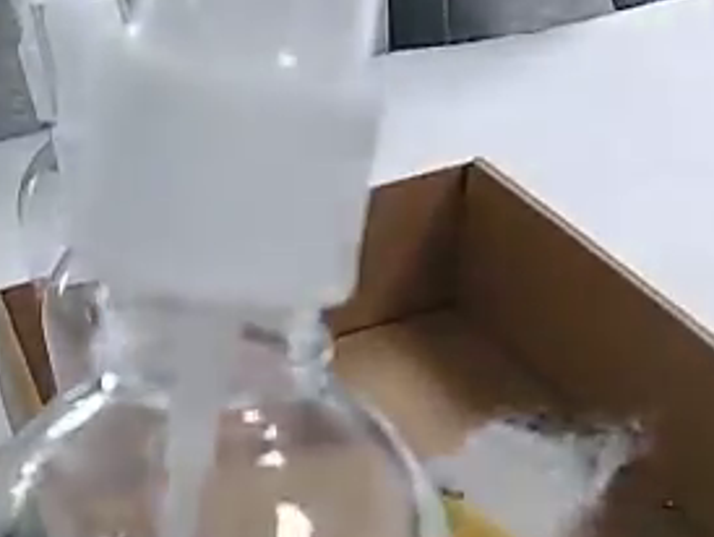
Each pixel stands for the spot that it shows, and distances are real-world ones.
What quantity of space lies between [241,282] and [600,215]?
0.365 meters

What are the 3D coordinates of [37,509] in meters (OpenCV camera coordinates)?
(-0.026, 0.020, 0.095)

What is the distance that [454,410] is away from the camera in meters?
0.347

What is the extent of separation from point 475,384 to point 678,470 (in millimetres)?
67

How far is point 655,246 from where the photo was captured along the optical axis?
42.6 cm

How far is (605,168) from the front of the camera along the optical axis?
470mm

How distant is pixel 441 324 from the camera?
1.246 feet

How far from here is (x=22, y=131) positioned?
482 mm

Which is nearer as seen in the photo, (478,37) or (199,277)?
(199,277)

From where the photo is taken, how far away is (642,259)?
41.8 cm

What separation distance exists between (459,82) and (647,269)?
153mm

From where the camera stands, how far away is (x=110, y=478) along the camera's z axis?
0.093 meters

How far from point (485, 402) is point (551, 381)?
0.77 inches

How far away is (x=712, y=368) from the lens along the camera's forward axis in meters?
0.287

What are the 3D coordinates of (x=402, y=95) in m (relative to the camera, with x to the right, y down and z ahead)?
(0.019, -0.076, 0.524)

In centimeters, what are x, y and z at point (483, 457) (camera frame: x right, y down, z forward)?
(3.4, 5.2, 33.0)

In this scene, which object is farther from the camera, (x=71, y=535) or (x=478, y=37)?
(x=478, y=37)

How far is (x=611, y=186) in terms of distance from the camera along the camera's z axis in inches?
18.06

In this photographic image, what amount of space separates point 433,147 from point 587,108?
0.071m
